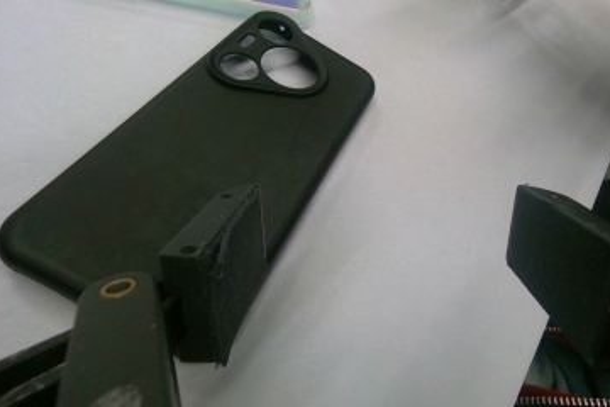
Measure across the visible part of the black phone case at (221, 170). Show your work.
True size ≈ 16.2 cm
Edges: (70, 295), (351, 64)
Apparent size = sqrt((351 - 70)^2 + (295 - 64)^2) = 364 px
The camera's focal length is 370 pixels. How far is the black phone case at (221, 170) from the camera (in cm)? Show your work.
Distance from the camera = focal length * true size / apparent size = 370 * 16.2 / 364 = 16.5 cm
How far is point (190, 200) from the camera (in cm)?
13.5
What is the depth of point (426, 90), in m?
0.232
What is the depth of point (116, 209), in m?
0.125
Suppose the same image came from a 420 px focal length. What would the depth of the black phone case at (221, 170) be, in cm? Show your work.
Distance from the camera = focal length * true size / apparent size = 420 * 16.2 / 364 = 18.7 cm
